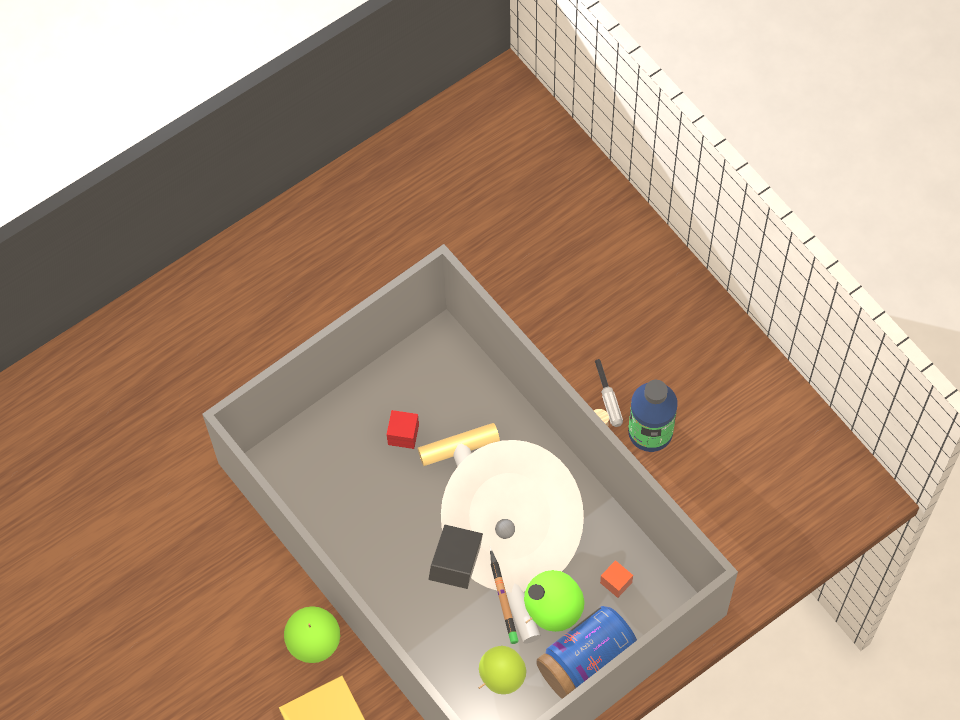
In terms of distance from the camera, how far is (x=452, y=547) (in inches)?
110.00

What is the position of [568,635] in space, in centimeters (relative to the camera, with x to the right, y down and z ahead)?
(11.4, 35.6, 280.4)

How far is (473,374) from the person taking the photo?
119.40 inches

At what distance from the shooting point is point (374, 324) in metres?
2.953

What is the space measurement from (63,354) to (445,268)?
562 millimetres

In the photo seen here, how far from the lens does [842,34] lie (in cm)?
399.3

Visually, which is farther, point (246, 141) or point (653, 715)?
point (653, 715)

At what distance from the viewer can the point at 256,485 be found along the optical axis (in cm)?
281.4

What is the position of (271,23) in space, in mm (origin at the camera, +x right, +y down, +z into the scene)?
(-387, -624, 4026)

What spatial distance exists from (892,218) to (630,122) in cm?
95.5

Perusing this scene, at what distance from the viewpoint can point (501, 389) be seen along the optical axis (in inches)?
118.99

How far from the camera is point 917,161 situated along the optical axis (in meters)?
3.876

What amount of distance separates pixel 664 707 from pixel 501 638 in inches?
26.48

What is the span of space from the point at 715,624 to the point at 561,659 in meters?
0.231

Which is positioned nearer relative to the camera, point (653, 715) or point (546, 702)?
point (546, 702)

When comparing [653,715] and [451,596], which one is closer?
[451,596]

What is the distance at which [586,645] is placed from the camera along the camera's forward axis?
278.4cm
